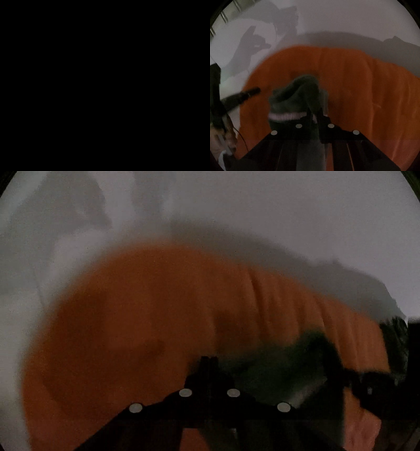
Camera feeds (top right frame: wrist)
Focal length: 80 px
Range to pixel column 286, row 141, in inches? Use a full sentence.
From where the picture was taken, pixel column 286, row 141 is about 2.7 inches away.

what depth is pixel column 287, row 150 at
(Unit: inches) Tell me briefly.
Pixel column 287, row 150 is at a depth of 2.3 inches.

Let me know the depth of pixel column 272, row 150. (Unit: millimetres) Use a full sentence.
The camera is separated from pixel column 272, row 150 by 53 millimetres.

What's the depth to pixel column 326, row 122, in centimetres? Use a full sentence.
The z-distance from the camera to pixel column 326, row 122 is 10.1 centimetres.

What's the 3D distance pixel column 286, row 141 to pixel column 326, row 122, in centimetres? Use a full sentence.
The segment joining pixel column 286, row 141 and pixel column 326, row 122 has a length of 5.7 centimetres.

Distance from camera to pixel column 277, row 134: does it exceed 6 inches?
no

